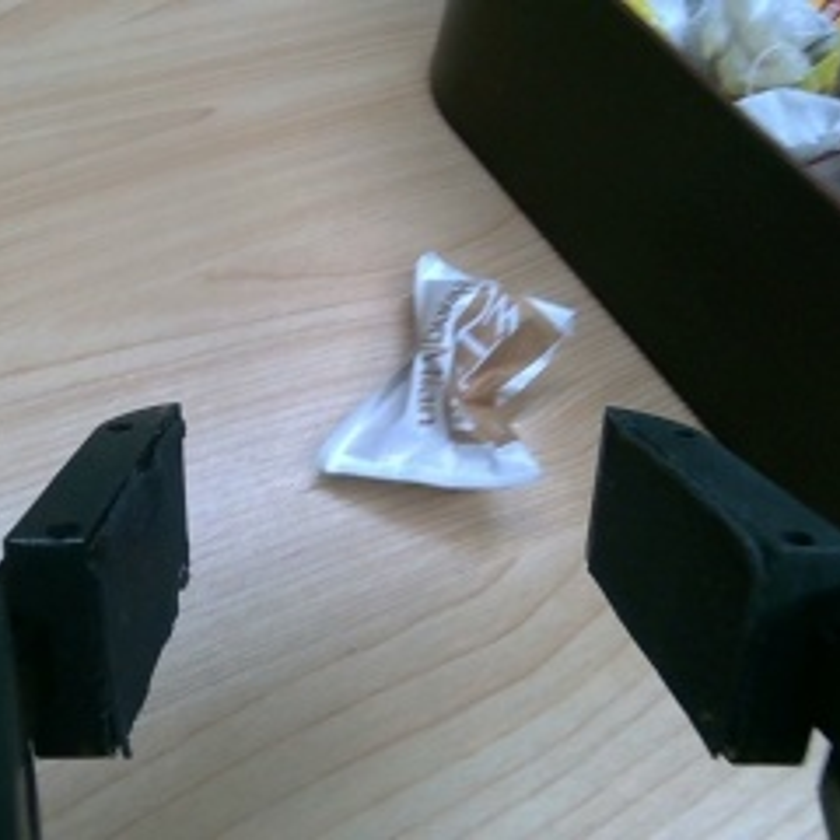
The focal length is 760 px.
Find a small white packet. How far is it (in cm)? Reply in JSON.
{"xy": [425, 435], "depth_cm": 16.6}
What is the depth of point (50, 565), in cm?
6.9
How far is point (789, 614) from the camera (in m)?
0.068
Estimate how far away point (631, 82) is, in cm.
16.7
